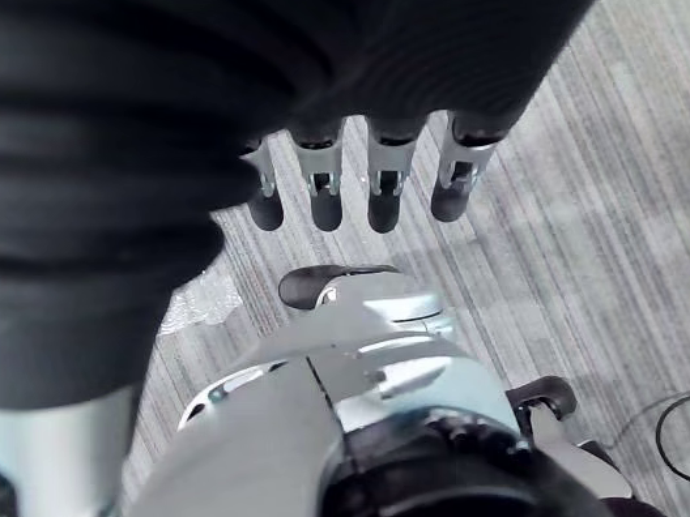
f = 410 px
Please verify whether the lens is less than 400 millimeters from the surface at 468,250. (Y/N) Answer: N
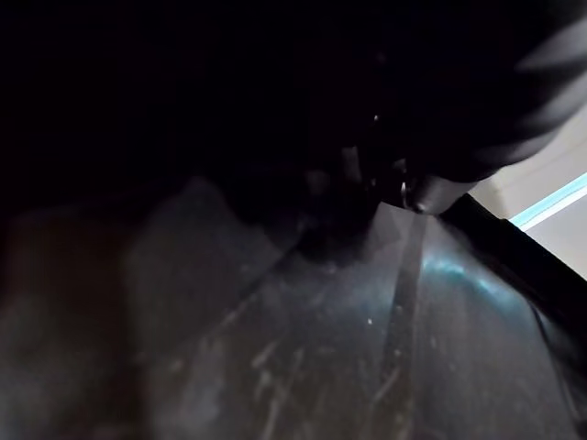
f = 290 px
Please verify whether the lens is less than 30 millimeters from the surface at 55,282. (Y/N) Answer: N
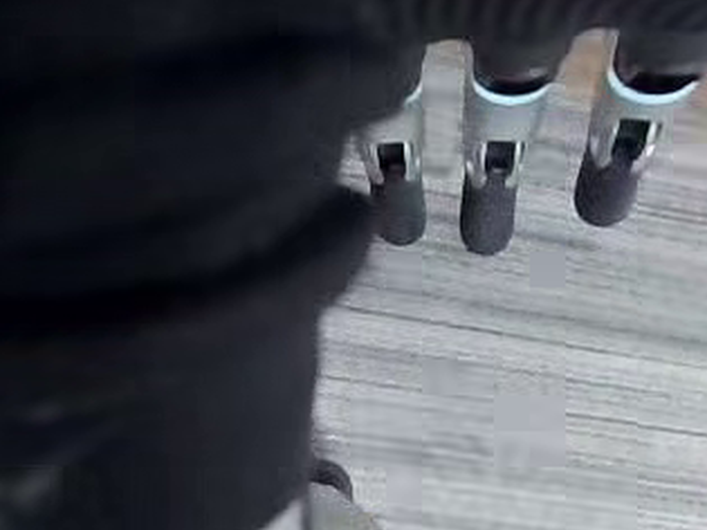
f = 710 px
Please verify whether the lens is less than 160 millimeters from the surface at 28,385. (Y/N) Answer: Y
